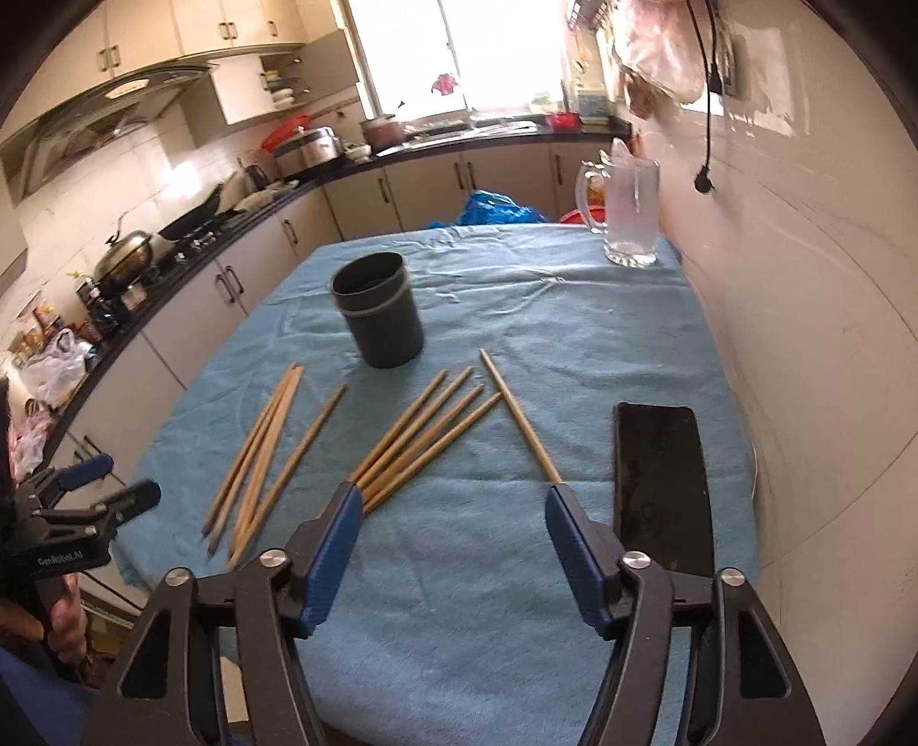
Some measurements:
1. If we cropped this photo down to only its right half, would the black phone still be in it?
yes
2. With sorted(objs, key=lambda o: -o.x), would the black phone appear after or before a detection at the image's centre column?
before
